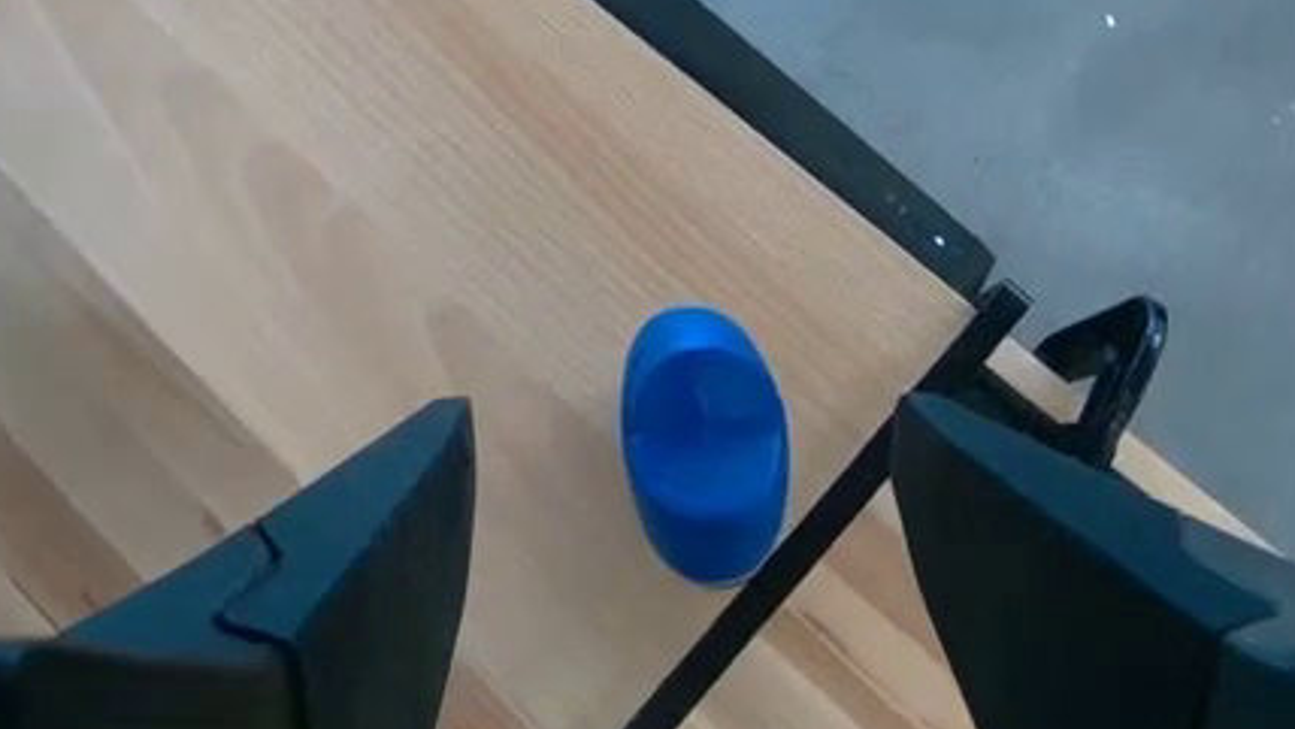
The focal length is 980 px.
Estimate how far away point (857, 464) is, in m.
0.293
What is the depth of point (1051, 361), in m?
0.490
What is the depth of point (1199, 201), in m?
1.381
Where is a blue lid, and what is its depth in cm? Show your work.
Location: (703, 428)
Edge pixels: (694, 306), (714, 581)
Span in pixels = sqrt((714 - 694)**2 + (581 - 306)**2) = 276 px
Actual span ~ 7.0 cm
Distance from the camera = focal length * actual span / span in pixels = 980 * 7.0 / 276 = 24.9 cm
